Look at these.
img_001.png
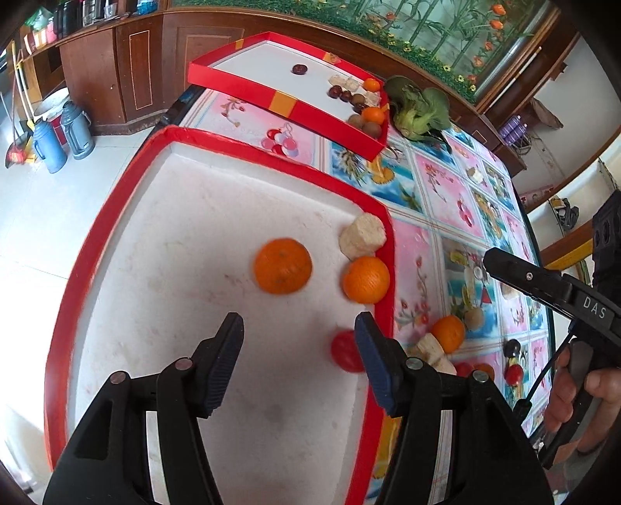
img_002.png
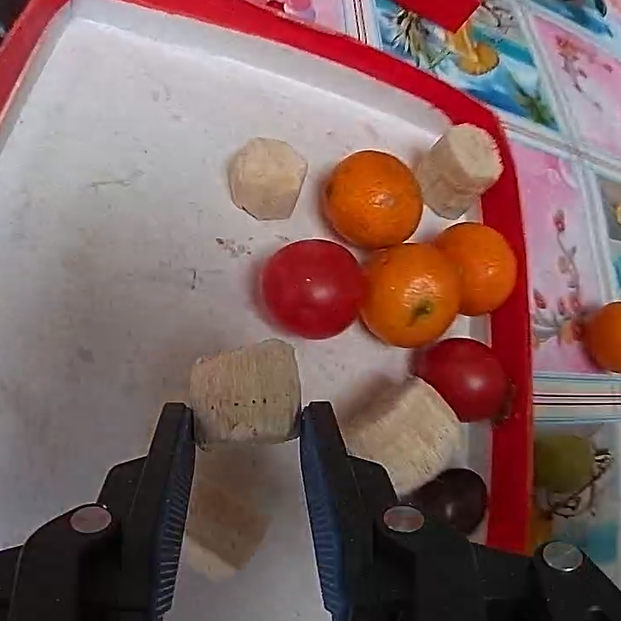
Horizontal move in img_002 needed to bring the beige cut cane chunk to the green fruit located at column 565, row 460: right.
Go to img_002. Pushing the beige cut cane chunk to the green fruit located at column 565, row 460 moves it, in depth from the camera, farther
